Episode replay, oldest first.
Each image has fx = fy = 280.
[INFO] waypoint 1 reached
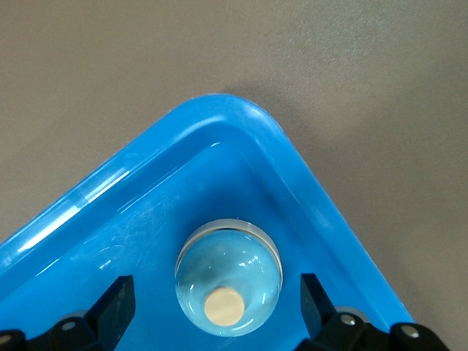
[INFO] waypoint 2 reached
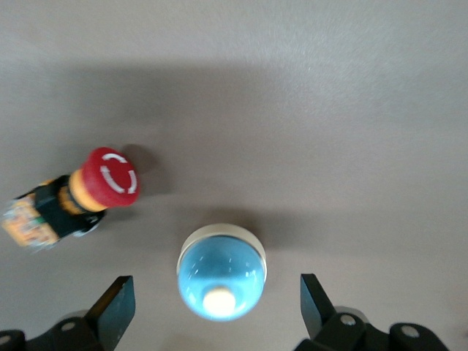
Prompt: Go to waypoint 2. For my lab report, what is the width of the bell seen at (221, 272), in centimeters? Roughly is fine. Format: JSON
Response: {"estimate_cm": 6}

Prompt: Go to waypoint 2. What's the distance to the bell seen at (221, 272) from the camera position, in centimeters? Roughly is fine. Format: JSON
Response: {"estimate_cm": 17}

